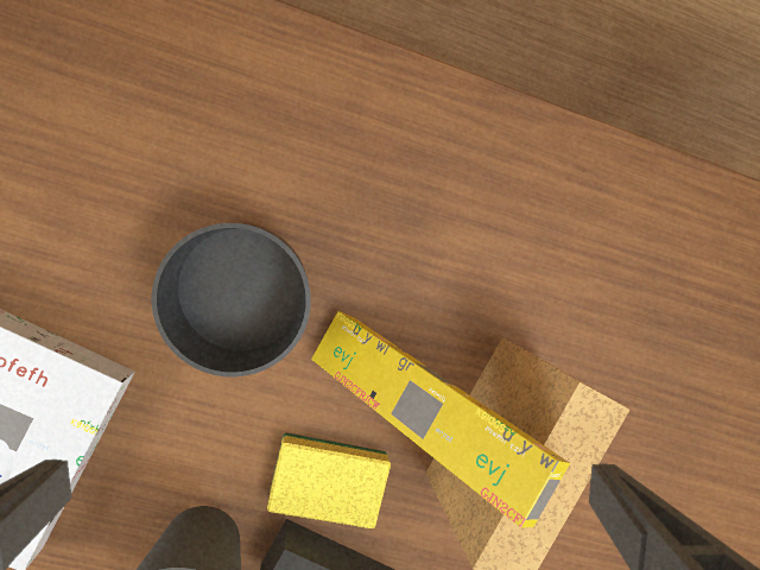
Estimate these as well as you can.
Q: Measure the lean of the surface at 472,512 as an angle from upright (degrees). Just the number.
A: 0
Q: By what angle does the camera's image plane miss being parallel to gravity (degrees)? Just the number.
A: 80
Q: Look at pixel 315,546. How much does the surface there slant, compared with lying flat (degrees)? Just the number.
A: 90
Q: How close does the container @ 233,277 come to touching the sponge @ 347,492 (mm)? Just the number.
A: 69
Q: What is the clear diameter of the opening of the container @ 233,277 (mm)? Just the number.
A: 95
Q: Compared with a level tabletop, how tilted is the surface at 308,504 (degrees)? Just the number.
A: 0
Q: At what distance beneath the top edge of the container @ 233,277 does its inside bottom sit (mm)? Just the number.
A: 61
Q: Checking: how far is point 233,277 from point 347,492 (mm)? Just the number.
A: 187
